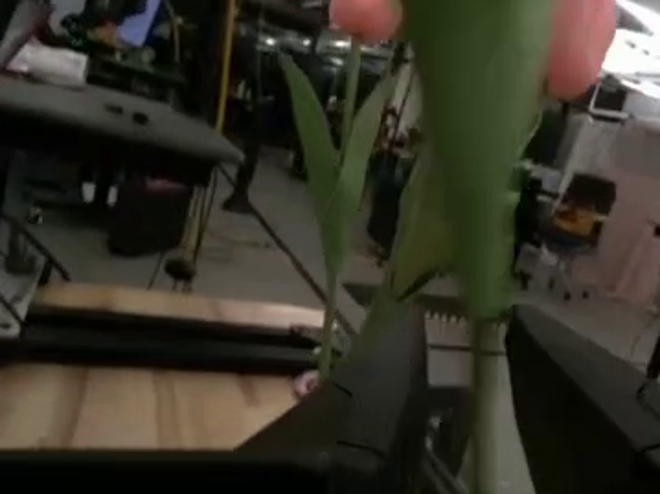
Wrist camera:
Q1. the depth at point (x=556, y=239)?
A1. Estimated at 4.712 meters.

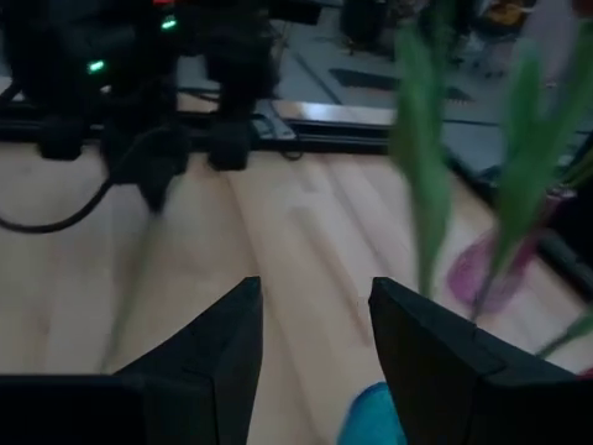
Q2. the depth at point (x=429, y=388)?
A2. Estimated at 0.073 meters.

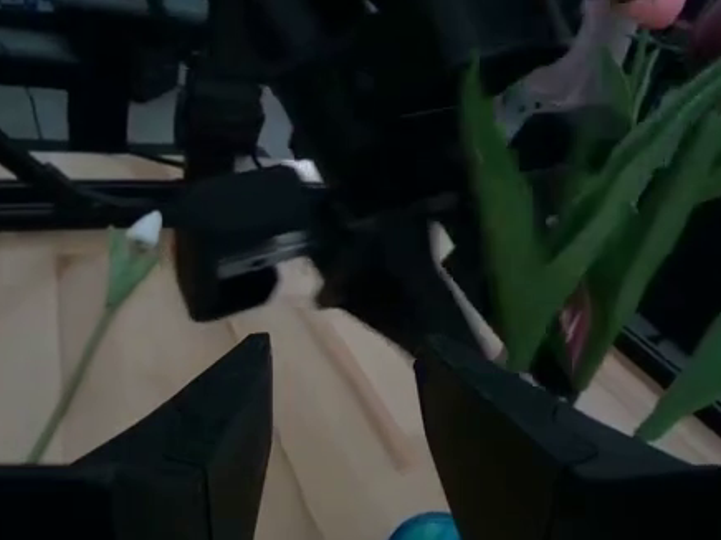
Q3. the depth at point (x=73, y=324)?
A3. Estimated at 0.396 meters.

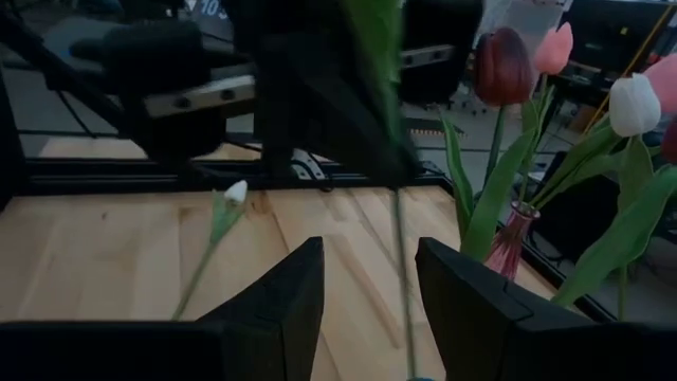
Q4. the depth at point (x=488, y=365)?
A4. Estimated at 0.065 meters.

